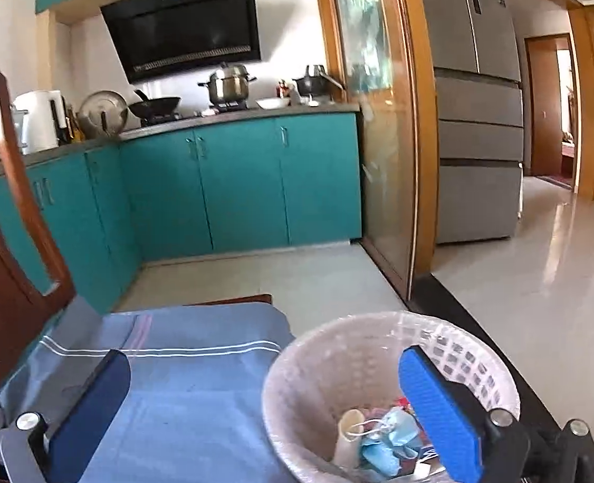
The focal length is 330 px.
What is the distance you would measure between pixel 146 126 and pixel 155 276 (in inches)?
33.91

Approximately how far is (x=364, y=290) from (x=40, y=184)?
1.363 m

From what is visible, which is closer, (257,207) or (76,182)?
(76,182)

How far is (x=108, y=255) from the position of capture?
1.306 meters

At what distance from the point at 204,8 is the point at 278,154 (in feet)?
3.356

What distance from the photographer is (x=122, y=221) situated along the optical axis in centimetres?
149.1

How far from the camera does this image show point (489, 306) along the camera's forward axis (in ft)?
3.960

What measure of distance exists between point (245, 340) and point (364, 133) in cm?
140.7

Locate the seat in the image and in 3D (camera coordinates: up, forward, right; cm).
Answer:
(186, 423), at (-21.3, 32.0, -12.6)

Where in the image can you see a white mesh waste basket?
(324, 370)

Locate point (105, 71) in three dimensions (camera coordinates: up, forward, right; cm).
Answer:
(122.3, 175.5, -129.9)

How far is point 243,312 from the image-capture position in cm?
52.8

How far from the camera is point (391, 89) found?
3.911ft

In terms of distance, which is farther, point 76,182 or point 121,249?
point 121,249

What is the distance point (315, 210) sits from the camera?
176.6cm

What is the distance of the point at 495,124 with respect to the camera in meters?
1.516

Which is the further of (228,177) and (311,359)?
(228,177)

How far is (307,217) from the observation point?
177.8 cm

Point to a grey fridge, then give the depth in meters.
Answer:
(477, 91), 1.442 meters

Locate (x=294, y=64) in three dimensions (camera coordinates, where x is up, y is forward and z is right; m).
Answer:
(1.179, 1.938, 0.003)
